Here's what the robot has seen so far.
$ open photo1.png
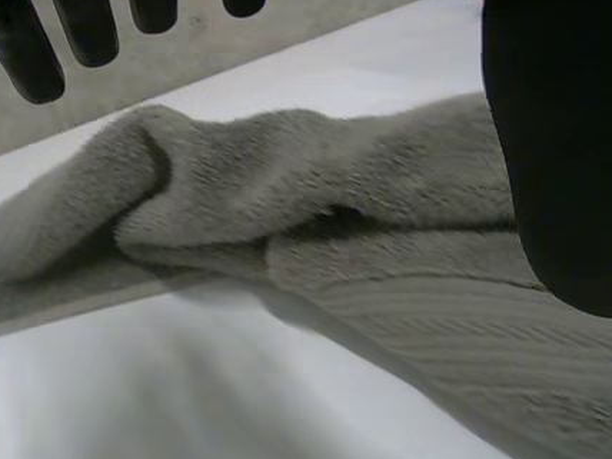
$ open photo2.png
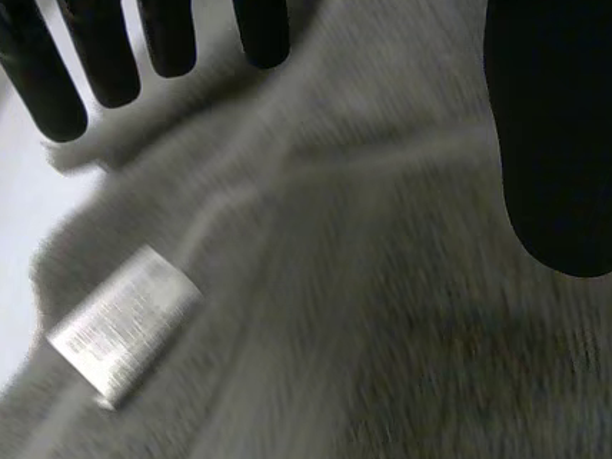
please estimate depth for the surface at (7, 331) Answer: 35.0 centimeters or so.
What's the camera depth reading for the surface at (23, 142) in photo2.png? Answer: 55.4 centimeters or so.
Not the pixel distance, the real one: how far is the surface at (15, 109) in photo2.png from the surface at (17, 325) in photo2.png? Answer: approx 42.3 centimeters
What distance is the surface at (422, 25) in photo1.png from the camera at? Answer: The surface at (422, 25) in photo1.png sits about 75.8 centimeters away.
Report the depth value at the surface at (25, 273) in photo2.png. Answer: The depth is 37.8 centimeters.
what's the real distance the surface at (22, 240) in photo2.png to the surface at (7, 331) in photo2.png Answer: Around 8.9 centimeters, point to point.
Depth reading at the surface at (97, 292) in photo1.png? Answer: Around 31.1 centimeters.
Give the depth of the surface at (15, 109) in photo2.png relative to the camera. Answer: It's roughly 66.5 centimeters from the lens.
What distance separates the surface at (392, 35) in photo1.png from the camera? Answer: I'd say 74.5 centimeters.
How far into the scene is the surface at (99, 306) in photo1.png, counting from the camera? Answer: 30.3 centimeters, roughly.
